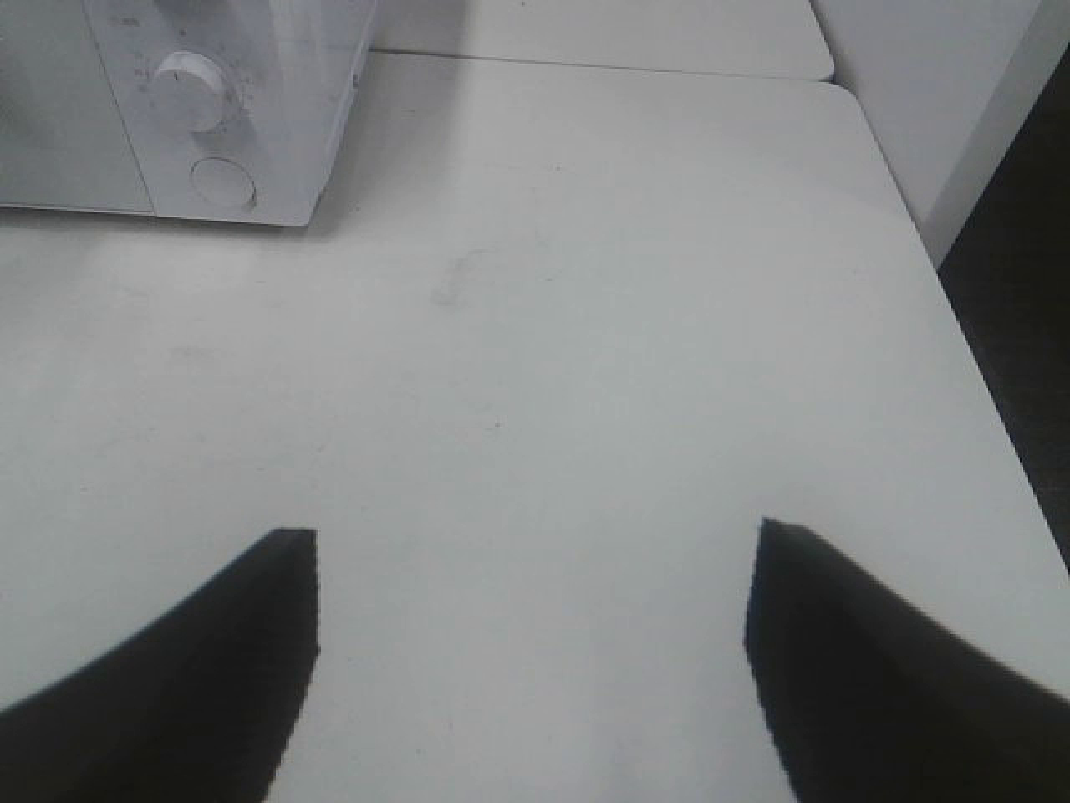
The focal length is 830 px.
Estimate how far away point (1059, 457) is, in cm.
133.3
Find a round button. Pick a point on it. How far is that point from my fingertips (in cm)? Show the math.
Where the fingertips would meet: pixel (536, 586), depth ≈ 12.0 cm
Round button: pixel (221, 183), depth ≈ 49.2 cm
Ahead = object depth - fingertip depth = 49.2 - 12.0 = 37.2 cm
Right of the fingertips ≈ -18.4 cm
Down from the fingertips ≈ -14.0 cm
Total distance = √(ahead² + right² + down²) = √(37.2² + (-18.4)² + (-14.0)²) = 43.8 cm
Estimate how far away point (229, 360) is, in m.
0.462
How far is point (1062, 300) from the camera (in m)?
1.596
